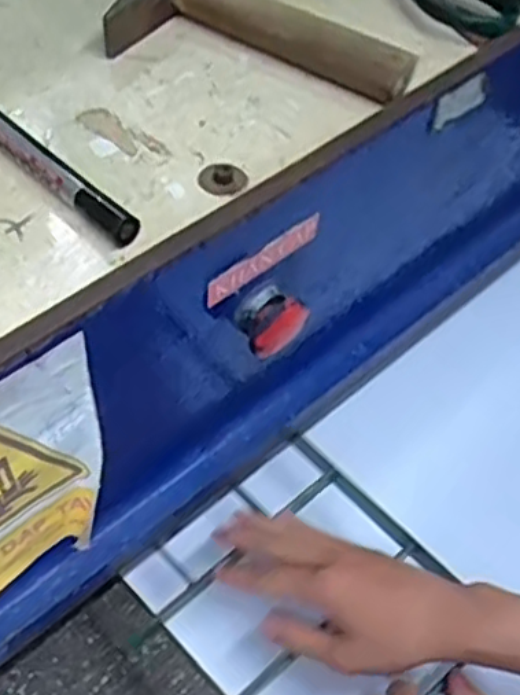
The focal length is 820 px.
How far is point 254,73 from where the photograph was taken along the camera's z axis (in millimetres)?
482

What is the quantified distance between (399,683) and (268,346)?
0.244 metres

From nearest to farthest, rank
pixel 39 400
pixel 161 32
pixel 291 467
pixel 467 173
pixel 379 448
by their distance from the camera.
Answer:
pixel 39 400
pixel 161 32
pixel 467 173
pixel 291 467
pixel 379 448

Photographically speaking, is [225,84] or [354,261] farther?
[354,261]

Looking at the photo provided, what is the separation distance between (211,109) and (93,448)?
194 millimetres

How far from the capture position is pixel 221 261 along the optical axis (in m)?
0.428

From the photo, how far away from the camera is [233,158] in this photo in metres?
0.430

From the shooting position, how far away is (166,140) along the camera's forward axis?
1.450 ft

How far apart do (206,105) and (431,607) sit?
322 millimetres

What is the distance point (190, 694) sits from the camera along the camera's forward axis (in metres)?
0.566

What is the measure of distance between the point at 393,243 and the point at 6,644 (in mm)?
353

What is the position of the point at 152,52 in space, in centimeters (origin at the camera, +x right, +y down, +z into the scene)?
(-6.2, -16.7, 48.8)

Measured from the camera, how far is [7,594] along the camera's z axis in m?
0.461

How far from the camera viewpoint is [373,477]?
125.8 centimetres

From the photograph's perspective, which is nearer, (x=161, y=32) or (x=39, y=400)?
(x=39, y=400)

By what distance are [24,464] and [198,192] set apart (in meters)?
0.159

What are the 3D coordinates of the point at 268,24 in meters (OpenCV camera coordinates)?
(0.004, -0.183, 0.490)

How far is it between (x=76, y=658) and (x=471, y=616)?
288 millimetres

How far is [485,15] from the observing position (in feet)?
1.685

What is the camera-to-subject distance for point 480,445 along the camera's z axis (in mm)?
1192

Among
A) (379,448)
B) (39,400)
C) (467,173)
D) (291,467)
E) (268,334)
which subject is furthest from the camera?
(379,448)

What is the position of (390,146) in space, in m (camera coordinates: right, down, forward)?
(0.070, -0.107, 0.457)

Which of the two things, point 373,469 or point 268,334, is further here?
point 373,469
